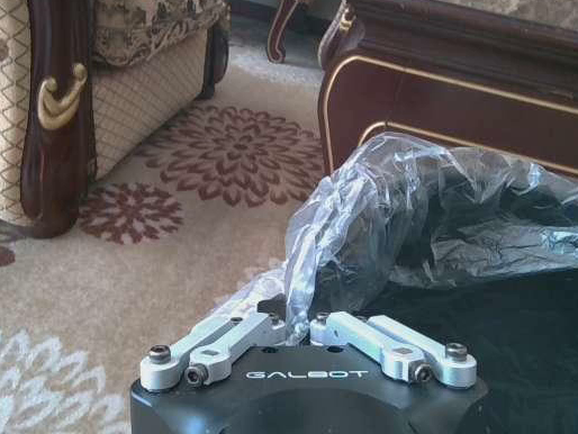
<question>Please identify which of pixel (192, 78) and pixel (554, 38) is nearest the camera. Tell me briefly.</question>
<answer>Pixel (554, 38) sits closer.</answer>
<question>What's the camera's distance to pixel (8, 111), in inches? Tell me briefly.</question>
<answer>Close to 24.6 in.</answer>
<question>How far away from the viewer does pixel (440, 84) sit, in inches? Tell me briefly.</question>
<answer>Close to 27.0 in.</answer>
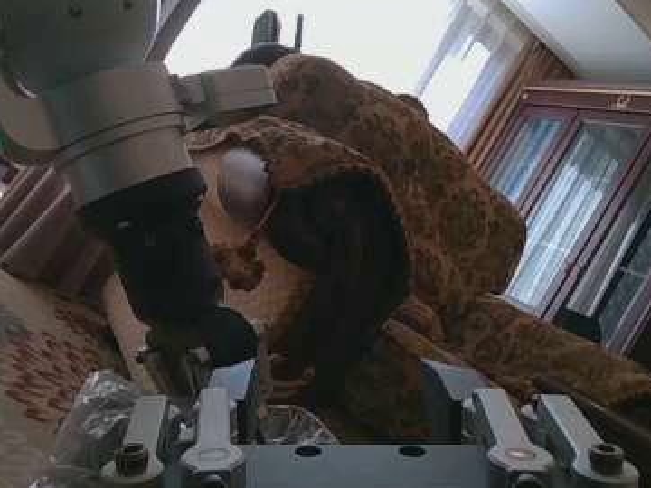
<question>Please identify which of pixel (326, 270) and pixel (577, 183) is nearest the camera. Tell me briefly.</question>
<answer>Pixel (326, 270) sits closer.</answer>
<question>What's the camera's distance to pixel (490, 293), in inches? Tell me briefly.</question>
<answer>Close to 82.5 in.</answer>
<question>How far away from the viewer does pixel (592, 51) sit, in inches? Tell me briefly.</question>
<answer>Close to 151.7 in.</answer>
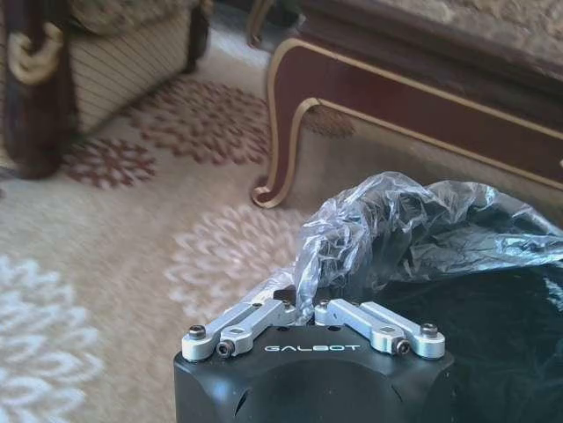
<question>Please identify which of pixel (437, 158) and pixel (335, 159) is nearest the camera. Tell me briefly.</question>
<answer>Pixel (335, 159) sits closer.</answer>
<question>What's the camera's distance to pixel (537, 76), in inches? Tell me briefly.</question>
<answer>Close to 22.4 in.</answer>
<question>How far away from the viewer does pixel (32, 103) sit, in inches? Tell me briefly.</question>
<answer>Close to 25.3 in.</answer>
